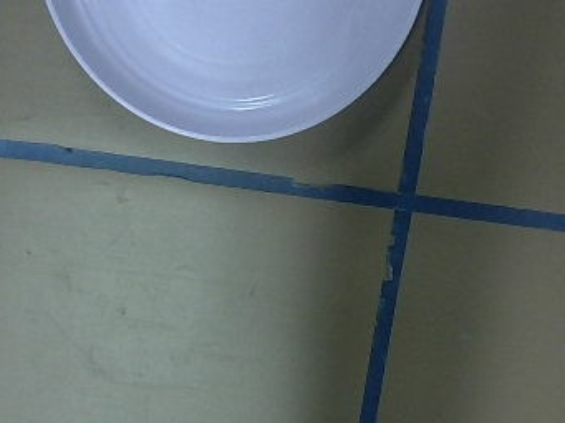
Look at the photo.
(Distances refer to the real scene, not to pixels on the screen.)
<question>dist the spot at (267, 234) to the spot at (453, 146)? Reply in plain English.</question>
<answer>That's roughly 116 mm.</answer>
<question>depth from camera for the spot at (453, 146)
Reply in plain English.</question>
<answer>Looks like 436 mm.</answer>
<question>In three-dimensional space, how far apart are the spot at (252, 213) and the spot at (357, 251)? Reply in plain English.</question>
<answer>Looks like 64 mm.</answer>
<question>how far the spot at (57, 113) from the spot at (164, 88)
Reply in plain English.</question>
<answer>roughly 65 mm</answer>
<question>How far away from the viewer does the spot at (164, 88) sit? Reply in plain English.</question>
<answer>It's about 418 mm away.</answer>
<question>What distance separates the spot at (357, 251) from the camera? Reply in plain English.</question>
<answer>I'd say 444 mm.</answer>
